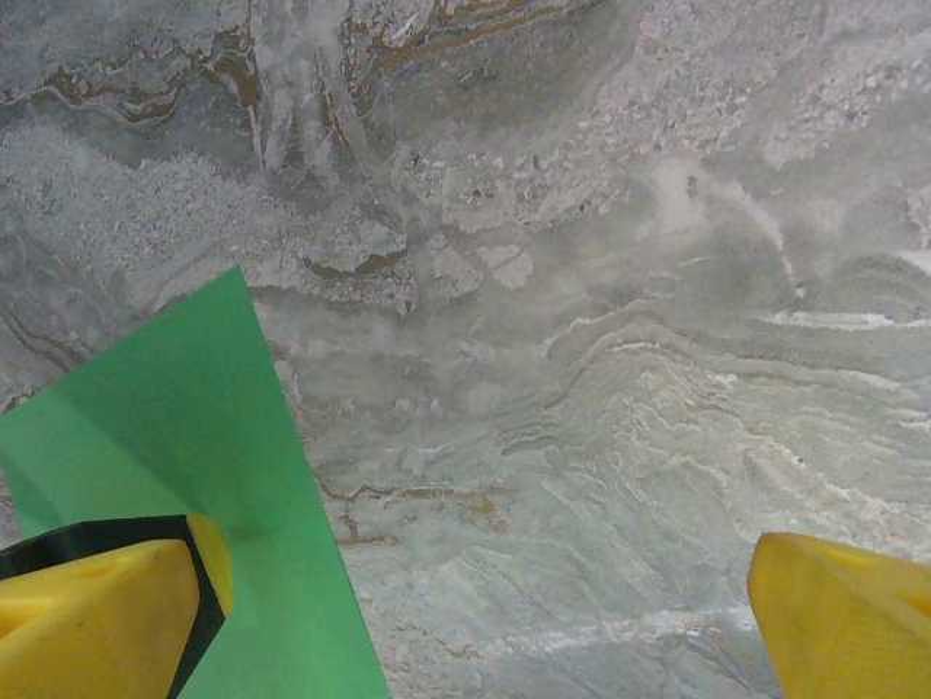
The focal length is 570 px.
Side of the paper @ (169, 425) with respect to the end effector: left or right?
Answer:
left
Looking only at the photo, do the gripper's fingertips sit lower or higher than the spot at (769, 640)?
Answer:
higher
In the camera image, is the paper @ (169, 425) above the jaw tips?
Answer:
yes
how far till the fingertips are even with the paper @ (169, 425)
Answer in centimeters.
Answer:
12.4
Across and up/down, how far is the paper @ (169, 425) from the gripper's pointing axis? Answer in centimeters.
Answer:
left 12.0, down 5.3
